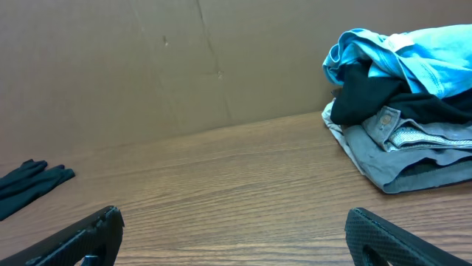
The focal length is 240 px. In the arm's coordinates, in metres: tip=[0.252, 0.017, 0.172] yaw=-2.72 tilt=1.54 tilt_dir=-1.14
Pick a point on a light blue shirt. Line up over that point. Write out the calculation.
Light blue shirt: at (413, 48)
Spot straight below the gripper: below the image
Error right in the image ≈ 0.252 m
Error up in the image ≈ 0.284 m
Image right, in the arm's axes = (cos(yaw), sin(yaw)) = (cos(-2.72), sin(-2.72)) = (-0.912, -0.409)
Image up, in the arm's axes = (-sin(yaw), cos(yaw)) = (0.409, -0.912)
Move = error right * image right + error up * image up = 0.252 * (-0.912, -0.409) + 0.284 * (0.409, -0.912) = (-0.114, -0.362) m
New position = tip + move = (0.252, 0.017) + (-0.114, -0.362) = (0.138, -0.345) m
Length of the move = sqrt((-0.114)^2 + (-0.362)^2) = 0.380 m
Lined up already (within 0.02 m)? 0.380 >= 0.02, so no
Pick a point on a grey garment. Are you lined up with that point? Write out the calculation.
Grey garment: at (399, 159)
Spot straight below the gripper: below the image
Error right in the image ≈ 0.186 m
Error up in the image ≈ 0.193 m
Image right, in the arm's axes = (cos(yaw), sin(yaw)) = (cos(-2.72), sin(-2.72)) = (-0.912, -0.409)
Image up, in the arm's axes = (-sin(yaw), cos(yaw)) = (0.409, -0.912)
Move = error right * image right + error up * image up = 0.186 * (-0.912, -0.409) + 0.193 * (0.409, -0.912) = (-0.091, -0.252) m
New position = tip + move = (0.252, 0.017) + (-0.091, -0.252) = (0.161, -0.235) m
Length of the move = sqrt((-0.091)^2 + (-0.252)^2) = 0.268 m
Lined up (within 0.02 m)? 0.268 >= 0.02, so no
